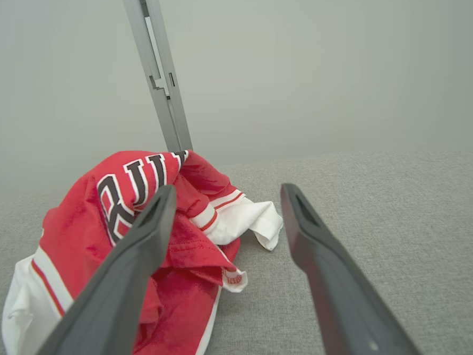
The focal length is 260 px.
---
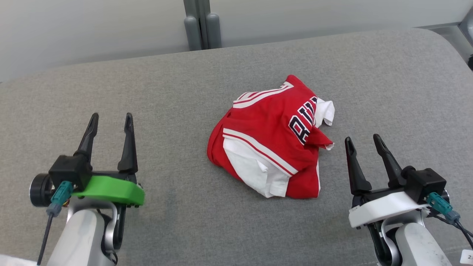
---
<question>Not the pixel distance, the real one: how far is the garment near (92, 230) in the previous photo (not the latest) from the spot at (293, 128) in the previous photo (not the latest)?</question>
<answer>0.649 metres.</answer>
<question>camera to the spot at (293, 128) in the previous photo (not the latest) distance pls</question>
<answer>0.732 metres.</answer>
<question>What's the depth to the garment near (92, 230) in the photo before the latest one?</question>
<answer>0.156 metres.</answer>
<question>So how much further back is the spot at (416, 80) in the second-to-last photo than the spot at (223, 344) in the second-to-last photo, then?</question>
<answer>0.471 metres.</answer>
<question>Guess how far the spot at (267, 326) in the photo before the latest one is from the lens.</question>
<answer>0.204 metres.</answer>
